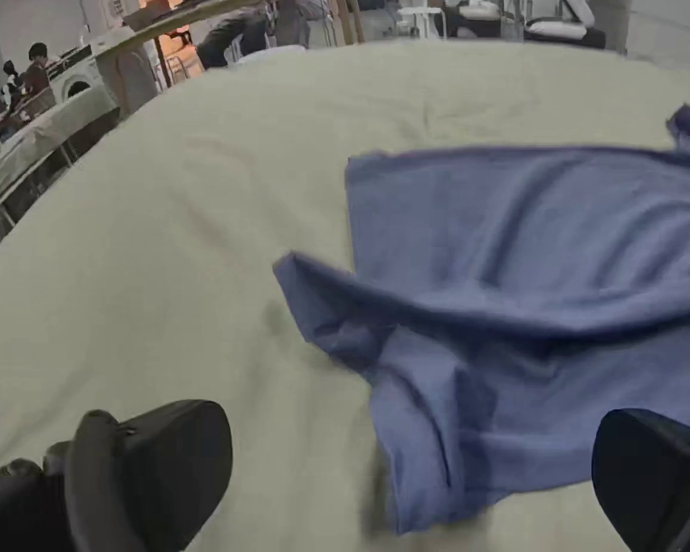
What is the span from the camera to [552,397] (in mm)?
152

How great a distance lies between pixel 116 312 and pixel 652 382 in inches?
15.56

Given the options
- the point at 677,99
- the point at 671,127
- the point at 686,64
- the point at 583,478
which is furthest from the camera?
the point at 686,64

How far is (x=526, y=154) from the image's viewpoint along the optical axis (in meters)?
0.288

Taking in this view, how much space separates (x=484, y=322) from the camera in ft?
0.564

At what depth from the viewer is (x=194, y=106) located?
652 millimetres

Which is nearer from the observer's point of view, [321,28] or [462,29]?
[321,28]

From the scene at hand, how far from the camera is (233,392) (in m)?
0.194

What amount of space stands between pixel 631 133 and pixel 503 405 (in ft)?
1.374

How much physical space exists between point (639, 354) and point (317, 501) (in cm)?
19.9

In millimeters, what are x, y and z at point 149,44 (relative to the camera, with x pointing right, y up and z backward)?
(-1581, 1655, -1927)

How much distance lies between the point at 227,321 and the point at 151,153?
0.437 meters

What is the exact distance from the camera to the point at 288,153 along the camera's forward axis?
38.3 centimetres

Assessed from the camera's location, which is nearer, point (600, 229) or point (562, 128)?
point (600, 229)

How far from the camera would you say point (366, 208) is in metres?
0.282

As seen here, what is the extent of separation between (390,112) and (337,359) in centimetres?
35.2

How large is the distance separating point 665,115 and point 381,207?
53.7cm

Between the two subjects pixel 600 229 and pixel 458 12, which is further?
pixel 458 12

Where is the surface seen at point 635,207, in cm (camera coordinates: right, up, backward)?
(24.4, 5.5, -21.0)

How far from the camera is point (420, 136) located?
35.9 centimetres

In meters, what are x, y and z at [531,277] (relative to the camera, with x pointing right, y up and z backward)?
(0.122, -0.002, -0.201)

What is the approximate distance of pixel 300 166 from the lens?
355 mm

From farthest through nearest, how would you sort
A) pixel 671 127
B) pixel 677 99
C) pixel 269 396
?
pixel 677 99, pixel 671 127, pixel 269 396
